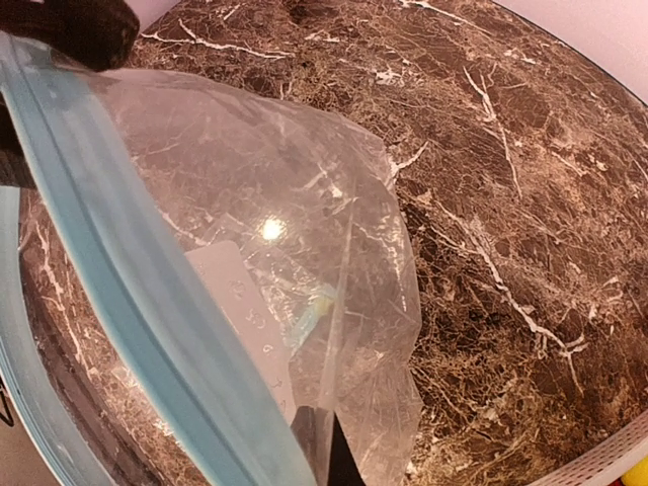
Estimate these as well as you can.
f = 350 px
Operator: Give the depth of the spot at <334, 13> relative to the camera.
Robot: approx. 39.2 cm
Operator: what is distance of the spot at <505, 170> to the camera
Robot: approx. 30.0 cm
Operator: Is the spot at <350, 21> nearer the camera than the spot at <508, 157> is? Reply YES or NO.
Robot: NO
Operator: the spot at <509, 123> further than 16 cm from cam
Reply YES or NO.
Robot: YES
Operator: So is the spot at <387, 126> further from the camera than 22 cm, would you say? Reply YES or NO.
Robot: YES
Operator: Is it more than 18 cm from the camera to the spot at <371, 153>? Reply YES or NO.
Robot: YES
